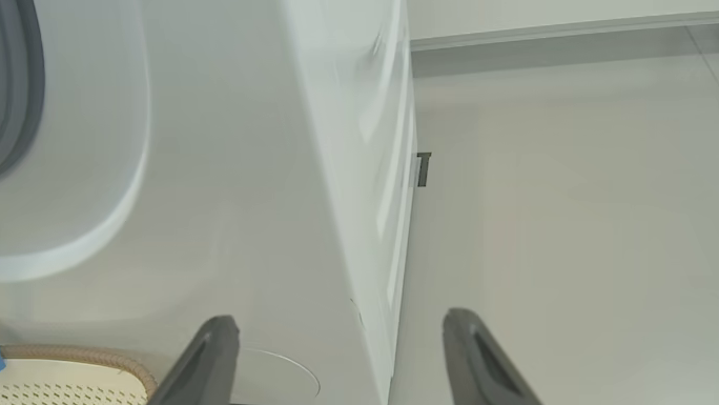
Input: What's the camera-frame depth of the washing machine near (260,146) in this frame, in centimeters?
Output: Maybe 27 centimeters.
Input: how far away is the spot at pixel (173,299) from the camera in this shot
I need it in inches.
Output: Approximately 15 inches.
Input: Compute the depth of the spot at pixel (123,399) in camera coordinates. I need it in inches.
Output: About 17 inches from the camera.
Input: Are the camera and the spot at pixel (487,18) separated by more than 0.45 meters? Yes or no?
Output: yes
